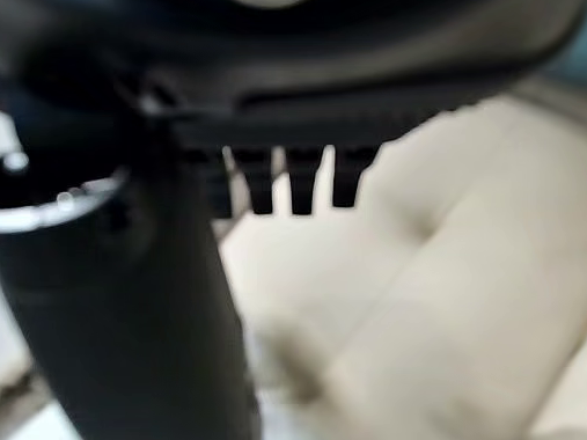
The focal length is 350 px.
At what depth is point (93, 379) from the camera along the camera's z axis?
7.6cm

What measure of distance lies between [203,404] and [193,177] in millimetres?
59

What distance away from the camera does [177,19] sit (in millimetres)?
45

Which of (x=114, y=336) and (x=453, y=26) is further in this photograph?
(x=114, y=336)

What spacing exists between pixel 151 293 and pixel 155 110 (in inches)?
1.40

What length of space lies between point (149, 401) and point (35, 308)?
1.37 inches

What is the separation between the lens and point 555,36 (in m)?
0.05

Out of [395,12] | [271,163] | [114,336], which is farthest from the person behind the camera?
[271,163]

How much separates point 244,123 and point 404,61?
0.098 ft

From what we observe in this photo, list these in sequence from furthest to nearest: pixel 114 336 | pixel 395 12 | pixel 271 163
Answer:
pixel 271 163 → pixel 114 336 → pixel 395 12

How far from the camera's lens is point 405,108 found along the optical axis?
6.2 cm

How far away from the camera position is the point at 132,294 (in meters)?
0.07

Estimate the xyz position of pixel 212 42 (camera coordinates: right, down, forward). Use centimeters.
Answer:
(-1.1, -2.5, 4.8)

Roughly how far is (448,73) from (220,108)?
0.04 metres

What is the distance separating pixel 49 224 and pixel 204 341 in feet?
0.15

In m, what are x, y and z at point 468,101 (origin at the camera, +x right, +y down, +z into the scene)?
(0.030, -0.021, 0.060)

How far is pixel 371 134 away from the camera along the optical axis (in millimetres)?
71

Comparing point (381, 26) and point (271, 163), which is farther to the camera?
point (271, 163)

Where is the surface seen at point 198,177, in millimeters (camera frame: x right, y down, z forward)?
(-22, -10, 80)

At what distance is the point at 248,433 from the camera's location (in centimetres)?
11.6

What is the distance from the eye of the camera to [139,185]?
6.3 cm

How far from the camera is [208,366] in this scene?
0.09 m
